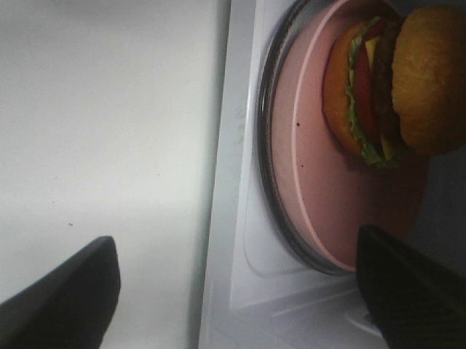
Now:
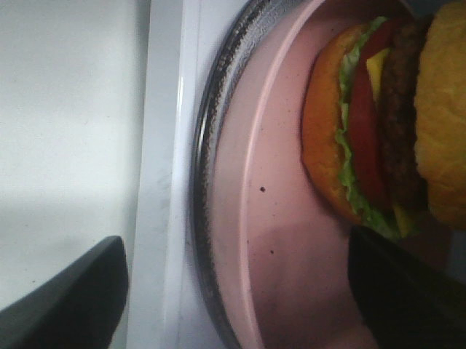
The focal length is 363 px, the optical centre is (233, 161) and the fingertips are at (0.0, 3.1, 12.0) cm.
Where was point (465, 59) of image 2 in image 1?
[420, 41]
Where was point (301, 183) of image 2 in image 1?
[321, 125]
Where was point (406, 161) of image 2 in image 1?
[387, 104]
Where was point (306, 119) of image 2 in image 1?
[327, 82]
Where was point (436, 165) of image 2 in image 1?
[403, 103]
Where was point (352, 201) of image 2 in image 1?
[354, 133]
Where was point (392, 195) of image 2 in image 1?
[379, 130]
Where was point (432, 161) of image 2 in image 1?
[401, 101]
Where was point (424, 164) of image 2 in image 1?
[397, 104]
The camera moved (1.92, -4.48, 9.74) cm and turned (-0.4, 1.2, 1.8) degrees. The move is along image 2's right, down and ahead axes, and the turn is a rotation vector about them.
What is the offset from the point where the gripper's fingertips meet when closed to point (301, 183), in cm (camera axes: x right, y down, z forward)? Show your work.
Same point in image 1: (321, 125)
Lens distortion: small
Corrected for the turn = (321, 125) rotated by (0.4, -1.2, -1.8) degrees = (312, 120)
Parallax in y = 120 - 183 = -63 px
Pixels from centre = 120 - 161 = -41 px
Depth = (focal length * move down - pixels from centre * move ahead) / parallax = (363 * (-4.48) - (-41) * 9.74) / (-63) = (-1626.24 - (-399.34)) / (-63) = -1226.9 / (-63) = 19.5 cm
Right of the camera = (x - centre x) * depth / focal length = (301 - 233) * 19.5 / 363 = 3.7 cm
Down from the camera = (y - centre y) * depth / focal length = (183 - 161) * 19.5 / 363 = 1.2 cm
Offset = (right, down, depth) - fingertips = (3.7, 1.2, 19.5) - (0.0, 3.1, 12.0) = (3.7, -1.9, 7.5) cm
Between the fingers? no
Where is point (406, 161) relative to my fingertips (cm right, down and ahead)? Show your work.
Same point in image 1: (387, 104)
Lens distortion: small
Corrected for the turn = (387, 104) rotated by (0.4, -1.2, -1.8) degrees = (376, 97)
Parallax in y = 97 - 161 = -64 px
Pixels from centre = 97 - 161 = -64 px
Depth = (focal length * move down - pixels from centre * move ahead) / parallax = (363 * (-4.48) - (-64) * 9.74) / (-64) = (-1626.24 - (-623.36)) / (-64) = -1002.88 / (-64) = 15.7 cm
Right of the camera = (x - centre x) * depth / focal length = (406 - 233) * 15.7 / 363 = 7.5 cm
Down from the camera = (y - centre y) * depth / focal length = (161 - 161) * 15.7 / 363 = 0.0 cm
Offset = (right, down, depth) - fingertips = (7.5, 0.0, 15.7) - (0.0, 3.1, 12.0) = (7.5, -3.1, 3.7) cm
Between the fingers? no
